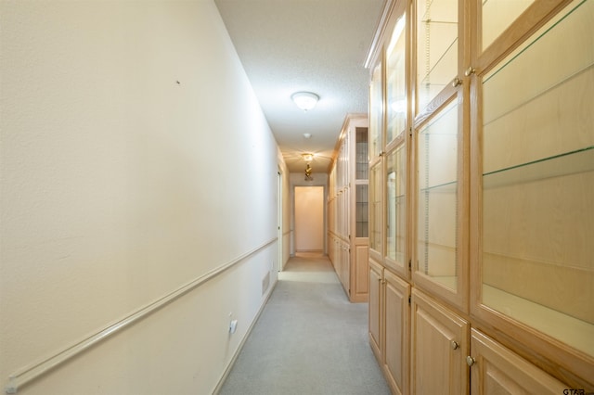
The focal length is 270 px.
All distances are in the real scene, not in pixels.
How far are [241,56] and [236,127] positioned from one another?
65 centimetres

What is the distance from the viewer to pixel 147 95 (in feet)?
3.47

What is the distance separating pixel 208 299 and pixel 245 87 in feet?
6.51

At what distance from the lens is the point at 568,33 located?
2.33ft

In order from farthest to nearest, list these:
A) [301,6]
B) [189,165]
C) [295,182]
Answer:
[295,182] > [301,6] > [189,165]

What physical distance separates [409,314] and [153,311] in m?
1.30

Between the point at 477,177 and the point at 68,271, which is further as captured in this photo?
the point at 477,177

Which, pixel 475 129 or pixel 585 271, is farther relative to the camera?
pixel 475 129

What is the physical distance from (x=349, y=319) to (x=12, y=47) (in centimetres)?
342

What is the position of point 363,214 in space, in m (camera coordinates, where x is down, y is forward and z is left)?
(0.26, 4.01, -1.00)

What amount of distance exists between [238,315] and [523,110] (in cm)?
232

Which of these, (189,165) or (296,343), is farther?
(296,343)

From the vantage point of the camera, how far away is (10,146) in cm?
58

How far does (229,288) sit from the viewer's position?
83.0 inches

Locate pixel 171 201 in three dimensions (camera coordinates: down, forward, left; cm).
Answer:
(2, 124, 59)

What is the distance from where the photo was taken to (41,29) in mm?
647

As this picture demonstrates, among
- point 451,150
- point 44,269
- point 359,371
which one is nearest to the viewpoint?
point 44,269

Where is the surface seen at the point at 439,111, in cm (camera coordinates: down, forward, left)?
(-39, 121, -65)

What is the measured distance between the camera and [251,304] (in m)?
2.86

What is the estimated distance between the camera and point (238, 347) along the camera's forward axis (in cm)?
233

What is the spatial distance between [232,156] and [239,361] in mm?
1736

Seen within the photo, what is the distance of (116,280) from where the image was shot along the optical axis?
0.88 metres

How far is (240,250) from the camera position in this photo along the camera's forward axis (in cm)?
243
